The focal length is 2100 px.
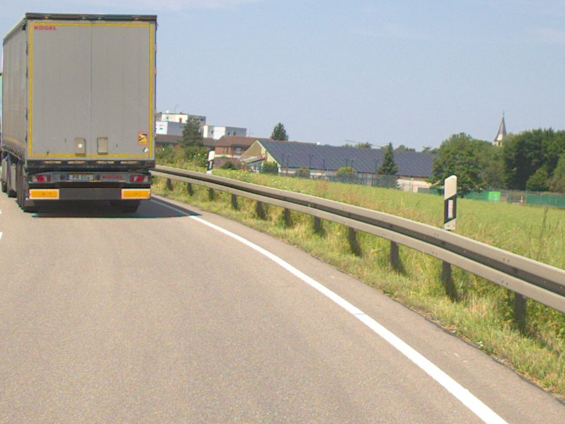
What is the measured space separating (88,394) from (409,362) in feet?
9.53

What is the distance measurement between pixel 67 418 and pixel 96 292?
9664mm

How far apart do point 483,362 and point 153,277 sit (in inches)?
365

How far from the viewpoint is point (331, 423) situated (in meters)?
11.8

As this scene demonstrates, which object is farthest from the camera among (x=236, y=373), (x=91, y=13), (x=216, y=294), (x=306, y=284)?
(x=91, y=13)

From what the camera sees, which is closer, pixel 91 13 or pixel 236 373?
pixel 236 373

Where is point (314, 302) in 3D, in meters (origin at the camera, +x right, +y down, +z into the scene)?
(0.31, 0.87, 20.56)

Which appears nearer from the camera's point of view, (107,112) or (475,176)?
(475,176)

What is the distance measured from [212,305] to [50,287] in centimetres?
300

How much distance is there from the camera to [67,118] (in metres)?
40.1

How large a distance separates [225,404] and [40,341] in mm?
4007

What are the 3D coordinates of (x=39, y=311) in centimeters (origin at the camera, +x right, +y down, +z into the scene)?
(-219, 89, 1895)

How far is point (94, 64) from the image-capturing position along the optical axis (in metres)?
40.1

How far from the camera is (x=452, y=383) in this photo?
1373 centimetres

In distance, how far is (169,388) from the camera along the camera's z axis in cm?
1337

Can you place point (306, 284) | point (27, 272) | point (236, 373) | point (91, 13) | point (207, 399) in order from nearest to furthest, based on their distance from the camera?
point (207, 399), point (236, 373), point (306, 284), point (27, 272), point (91, 13)

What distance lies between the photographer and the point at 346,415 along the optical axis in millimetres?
12042

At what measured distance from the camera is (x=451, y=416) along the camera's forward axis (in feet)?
39.6

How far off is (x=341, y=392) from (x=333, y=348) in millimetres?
2840

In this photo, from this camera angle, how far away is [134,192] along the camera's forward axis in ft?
133

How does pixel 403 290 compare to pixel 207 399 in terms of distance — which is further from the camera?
pixel 403 290

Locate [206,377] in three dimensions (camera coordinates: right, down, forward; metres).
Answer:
(-0.51, 1.09, 13.94)

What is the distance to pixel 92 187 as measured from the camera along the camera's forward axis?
4072 cm
